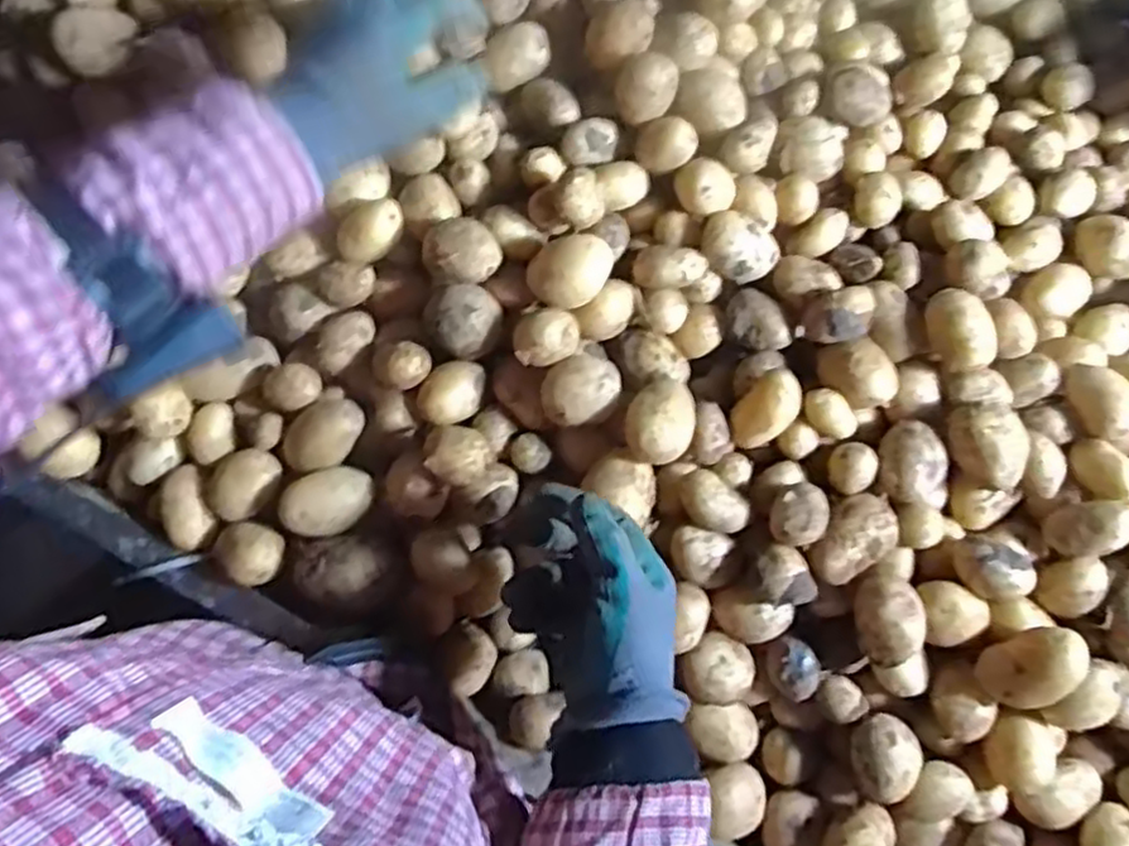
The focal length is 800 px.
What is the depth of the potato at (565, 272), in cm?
57.3
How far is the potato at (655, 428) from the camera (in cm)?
54.8
